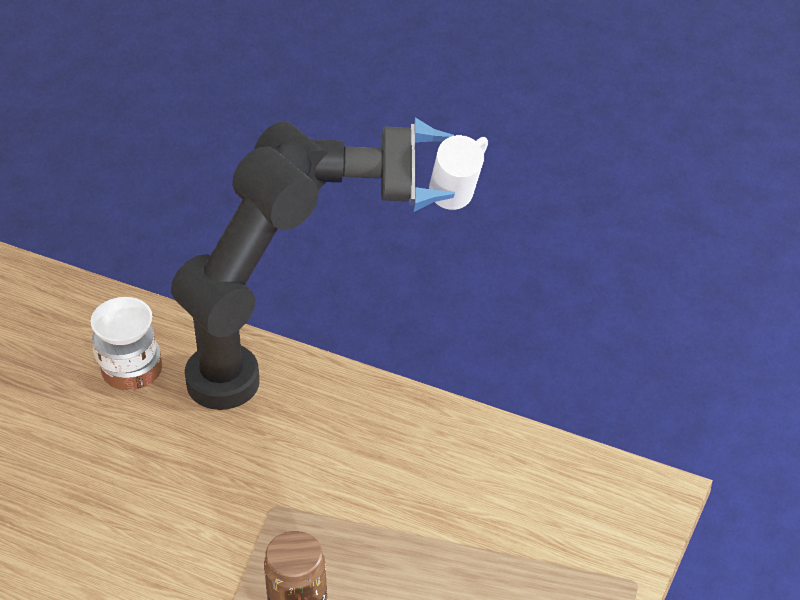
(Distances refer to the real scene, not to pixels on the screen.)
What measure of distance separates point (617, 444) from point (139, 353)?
1325 millimetres

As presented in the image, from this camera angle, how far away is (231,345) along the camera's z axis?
7.695 feet

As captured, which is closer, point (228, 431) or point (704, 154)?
point (228, 431)

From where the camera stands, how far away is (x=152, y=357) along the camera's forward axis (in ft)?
7.92

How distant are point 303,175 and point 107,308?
0.37m

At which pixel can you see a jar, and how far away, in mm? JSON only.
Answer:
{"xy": [295, 568], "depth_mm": 2022}

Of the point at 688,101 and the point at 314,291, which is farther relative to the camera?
the point at 688,101

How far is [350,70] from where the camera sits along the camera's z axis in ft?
14.03

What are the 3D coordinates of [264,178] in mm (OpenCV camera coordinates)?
(-173, -155, 2234)

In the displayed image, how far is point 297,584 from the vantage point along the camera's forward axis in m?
2.03

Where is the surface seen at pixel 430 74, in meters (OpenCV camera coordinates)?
(0.074, -0.548, 4.262)

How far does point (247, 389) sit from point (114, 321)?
20.9 cm

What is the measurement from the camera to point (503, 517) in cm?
226.5

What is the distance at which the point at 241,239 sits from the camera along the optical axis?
225.8cm

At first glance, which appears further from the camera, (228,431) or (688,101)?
(688,101)

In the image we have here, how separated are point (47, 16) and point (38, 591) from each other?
2538 mm

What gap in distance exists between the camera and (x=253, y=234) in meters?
2.26

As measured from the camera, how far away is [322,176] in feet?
8.10
